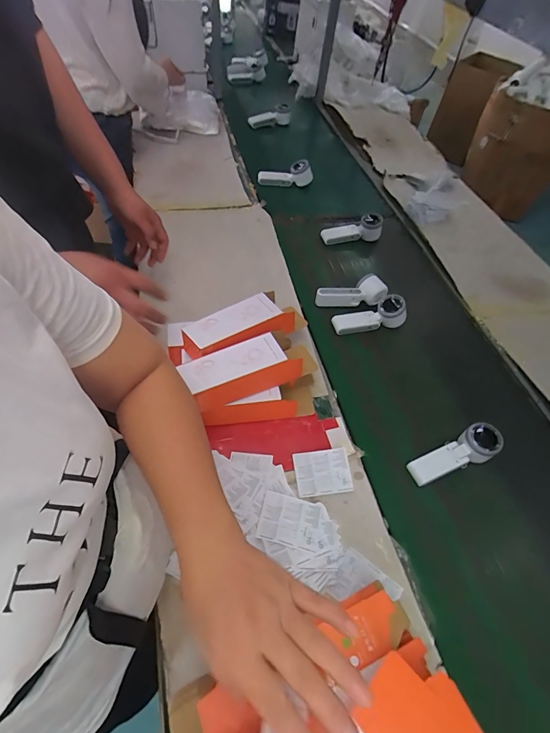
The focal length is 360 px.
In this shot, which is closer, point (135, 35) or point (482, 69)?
point (135, 35)

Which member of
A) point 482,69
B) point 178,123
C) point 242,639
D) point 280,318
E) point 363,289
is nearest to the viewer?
point 242,639

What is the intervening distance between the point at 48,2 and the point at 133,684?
1.529 meters

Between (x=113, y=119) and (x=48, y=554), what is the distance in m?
1.155

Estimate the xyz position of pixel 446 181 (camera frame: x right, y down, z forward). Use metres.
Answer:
(0.500, -0.538, 1.050)

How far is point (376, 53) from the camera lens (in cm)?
138.0

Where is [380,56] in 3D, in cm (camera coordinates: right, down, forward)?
(39.4, -115.6, 134.6)

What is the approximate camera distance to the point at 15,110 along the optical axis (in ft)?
1.740

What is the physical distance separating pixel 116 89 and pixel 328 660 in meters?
1.220

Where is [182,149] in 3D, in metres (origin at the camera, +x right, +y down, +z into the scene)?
(-0.299, -0.707, 1.172)

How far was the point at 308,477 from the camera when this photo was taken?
0.586 meters

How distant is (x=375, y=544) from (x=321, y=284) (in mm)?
562

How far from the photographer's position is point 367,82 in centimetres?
148.3

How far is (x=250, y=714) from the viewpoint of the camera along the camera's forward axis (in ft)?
1.157

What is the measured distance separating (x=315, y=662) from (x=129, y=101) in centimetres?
123.1

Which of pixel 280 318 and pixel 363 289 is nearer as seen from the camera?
pixel 280 318

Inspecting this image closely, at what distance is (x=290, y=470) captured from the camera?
594mm

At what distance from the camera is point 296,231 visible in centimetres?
100.6

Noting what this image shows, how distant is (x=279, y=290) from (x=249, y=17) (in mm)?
2278

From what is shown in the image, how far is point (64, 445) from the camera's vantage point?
0.225 m

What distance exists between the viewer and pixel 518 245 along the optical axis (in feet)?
3.344

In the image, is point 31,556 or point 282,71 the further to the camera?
point 282,71

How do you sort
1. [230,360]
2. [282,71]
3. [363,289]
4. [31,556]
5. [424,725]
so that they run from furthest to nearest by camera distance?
1. [282,71]
2. [363,289]
3. [230,360]
4. [424,725]
5. [31,556]
